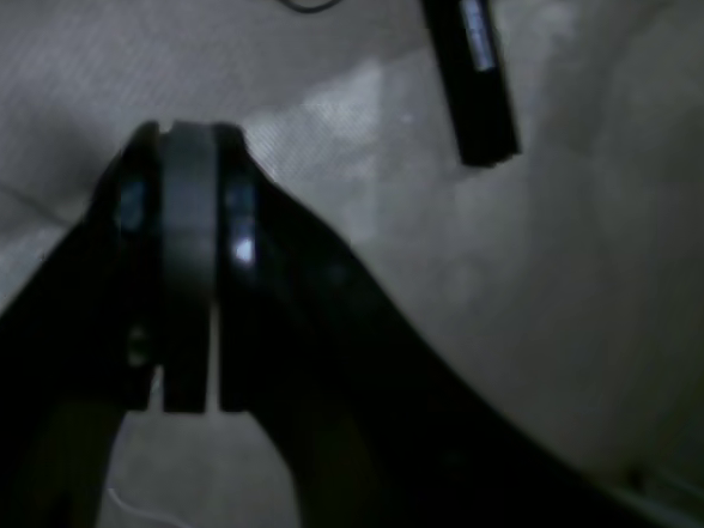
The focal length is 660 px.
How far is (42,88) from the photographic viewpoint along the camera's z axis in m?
0.545

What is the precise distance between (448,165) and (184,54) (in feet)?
1.249

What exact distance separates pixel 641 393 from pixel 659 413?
0.219 ft

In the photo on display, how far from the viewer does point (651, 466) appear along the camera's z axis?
1263 mm

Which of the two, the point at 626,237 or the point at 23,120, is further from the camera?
the point at 626,237

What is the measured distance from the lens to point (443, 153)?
84.8 centimetres

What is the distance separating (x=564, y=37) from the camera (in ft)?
3.048

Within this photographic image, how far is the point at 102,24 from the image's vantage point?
56.0 centimetres

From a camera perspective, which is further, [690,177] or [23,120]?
[690,177]

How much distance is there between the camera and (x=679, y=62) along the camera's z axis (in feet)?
3.453

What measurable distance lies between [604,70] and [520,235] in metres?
0.251

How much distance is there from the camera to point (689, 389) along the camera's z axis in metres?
1.263

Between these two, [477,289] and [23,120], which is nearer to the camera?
[23,120]

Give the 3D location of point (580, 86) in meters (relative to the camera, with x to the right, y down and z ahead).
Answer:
(0.296, -0.241, 0.966)

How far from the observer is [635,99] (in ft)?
3.367

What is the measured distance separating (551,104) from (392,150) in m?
0.268

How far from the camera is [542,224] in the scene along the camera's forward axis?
3.266 feet

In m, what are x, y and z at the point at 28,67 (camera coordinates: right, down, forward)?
(-0.288, -0.176, 0.534)

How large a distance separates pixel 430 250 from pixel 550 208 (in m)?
0.206

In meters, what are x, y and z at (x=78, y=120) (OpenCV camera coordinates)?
(-0.254, -0.134, 0.570)

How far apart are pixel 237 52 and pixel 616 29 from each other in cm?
57.4
